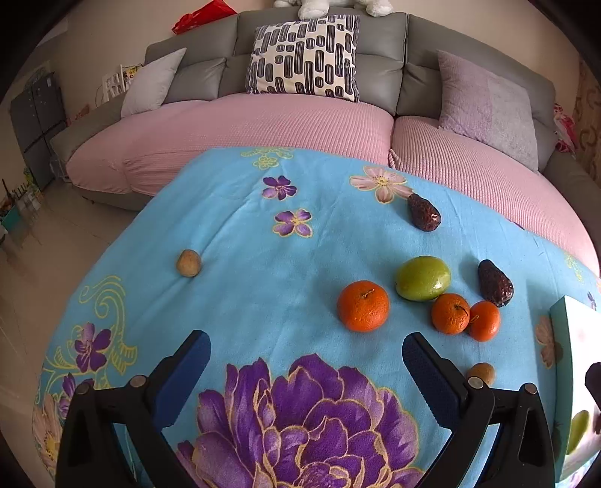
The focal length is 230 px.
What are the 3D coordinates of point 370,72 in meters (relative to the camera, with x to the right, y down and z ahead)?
(0.241, -0.701, 0.598)

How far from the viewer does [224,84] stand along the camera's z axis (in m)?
0.785

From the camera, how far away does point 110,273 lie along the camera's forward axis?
17.9cm

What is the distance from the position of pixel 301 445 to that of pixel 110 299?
0.673 ft

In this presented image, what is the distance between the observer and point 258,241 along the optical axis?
8.50 inches

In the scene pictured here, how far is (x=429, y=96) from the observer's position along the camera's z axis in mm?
576

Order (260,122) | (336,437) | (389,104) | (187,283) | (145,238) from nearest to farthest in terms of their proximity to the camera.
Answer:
(336,437) < (187,283) < (145,238) < (260,122) < (389,104)

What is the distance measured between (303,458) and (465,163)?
0.548 m

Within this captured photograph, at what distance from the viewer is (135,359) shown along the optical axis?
0.442 feet

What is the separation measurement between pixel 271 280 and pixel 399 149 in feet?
1.436

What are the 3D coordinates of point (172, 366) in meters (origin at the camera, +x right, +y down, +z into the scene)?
(-0.051, 0.040, 0.073)

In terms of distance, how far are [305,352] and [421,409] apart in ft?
0.324

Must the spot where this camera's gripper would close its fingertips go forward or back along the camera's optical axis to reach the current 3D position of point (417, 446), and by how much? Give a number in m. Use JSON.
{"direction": "back", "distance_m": 0.021}

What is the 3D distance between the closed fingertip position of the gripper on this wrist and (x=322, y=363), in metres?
0.042

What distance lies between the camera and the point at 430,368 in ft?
0.250

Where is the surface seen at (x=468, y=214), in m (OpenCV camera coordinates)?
(0.228, -0.070, 0.256)

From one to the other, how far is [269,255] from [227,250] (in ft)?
0.134

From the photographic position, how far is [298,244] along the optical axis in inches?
8.49

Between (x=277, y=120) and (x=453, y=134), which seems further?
(x=453, y=134)

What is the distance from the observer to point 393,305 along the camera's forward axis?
0.600 feet

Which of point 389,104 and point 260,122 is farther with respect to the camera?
point 389,104

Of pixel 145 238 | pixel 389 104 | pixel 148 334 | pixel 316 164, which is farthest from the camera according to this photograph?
pixel 389 104

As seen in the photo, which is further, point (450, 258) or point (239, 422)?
point (450, 258)

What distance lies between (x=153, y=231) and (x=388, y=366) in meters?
0.267

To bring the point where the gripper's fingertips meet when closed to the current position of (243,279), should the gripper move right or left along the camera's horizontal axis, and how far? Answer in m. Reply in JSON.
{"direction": "left", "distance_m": 0.051}

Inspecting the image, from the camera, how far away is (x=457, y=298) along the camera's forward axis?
161 millimetres

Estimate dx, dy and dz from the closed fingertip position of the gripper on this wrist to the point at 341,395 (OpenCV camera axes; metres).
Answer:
(0.025, 0.053, 0.005)
